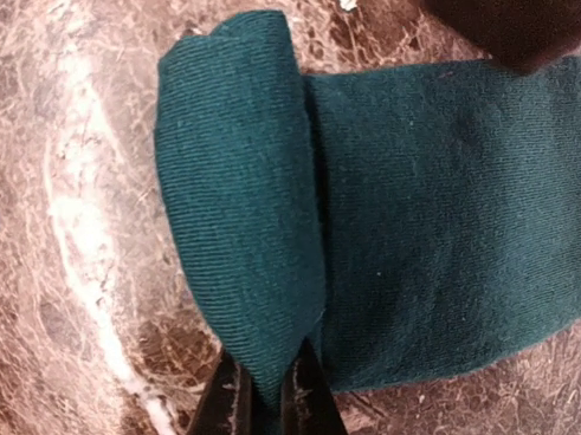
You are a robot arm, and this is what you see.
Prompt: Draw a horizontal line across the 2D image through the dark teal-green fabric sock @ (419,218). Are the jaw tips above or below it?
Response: below

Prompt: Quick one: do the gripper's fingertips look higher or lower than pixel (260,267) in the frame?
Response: lower

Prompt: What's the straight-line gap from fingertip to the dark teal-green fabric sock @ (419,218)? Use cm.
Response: 4.9 cm

